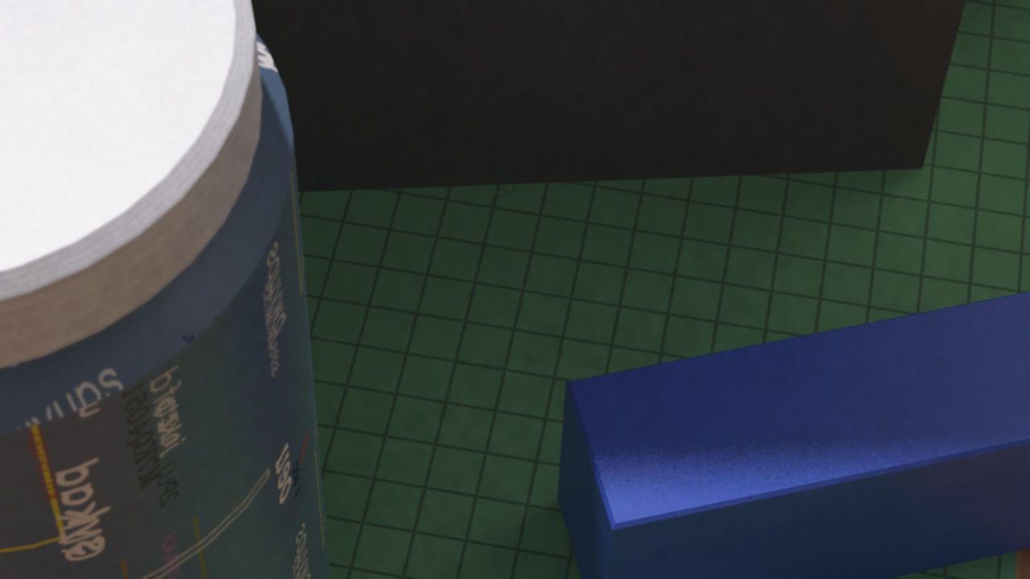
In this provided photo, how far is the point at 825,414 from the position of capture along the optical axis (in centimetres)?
35.2

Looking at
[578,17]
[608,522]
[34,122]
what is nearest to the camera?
[34,122]

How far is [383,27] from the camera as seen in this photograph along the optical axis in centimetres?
38.7

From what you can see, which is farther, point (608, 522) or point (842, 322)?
point (842, 322)

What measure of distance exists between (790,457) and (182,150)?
13.7 cm

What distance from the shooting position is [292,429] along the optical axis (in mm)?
290

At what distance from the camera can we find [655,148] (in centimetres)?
41.7

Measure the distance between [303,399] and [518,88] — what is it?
0.397 feet

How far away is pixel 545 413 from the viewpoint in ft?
1.29

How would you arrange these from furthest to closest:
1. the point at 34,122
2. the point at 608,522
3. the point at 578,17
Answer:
the point at 578,17 → the point at 608,522 → the point at 34,122

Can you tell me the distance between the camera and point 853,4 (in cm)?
39.0

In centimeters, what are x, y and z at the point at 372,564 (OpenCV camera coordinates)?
(-2.3, 4.4, 37.5)

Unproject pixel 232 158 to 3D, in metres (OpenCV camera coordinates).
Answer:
(-0.030, -0.014, 0.246)

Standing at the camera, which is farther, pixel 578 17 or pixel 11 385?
pixel 578 17

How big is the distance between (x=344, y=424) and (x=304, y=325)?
0.10 metres

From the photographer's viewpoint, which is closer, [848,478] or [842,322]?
[848,478]

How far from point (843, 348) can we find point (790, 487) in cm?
2.7

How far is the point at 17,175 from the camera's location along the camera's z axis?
9.31 inches

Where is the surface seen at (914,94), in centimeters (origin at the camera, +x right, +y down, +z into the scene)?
(7.0, -3.4, 40.9)

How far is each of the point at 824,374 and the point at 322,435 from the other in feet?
0.28

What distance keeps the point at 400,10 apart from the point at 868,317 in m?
0.10

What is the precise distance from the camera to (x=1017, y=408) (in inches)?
13.92

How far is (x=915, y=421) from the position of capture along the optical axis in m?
0.35
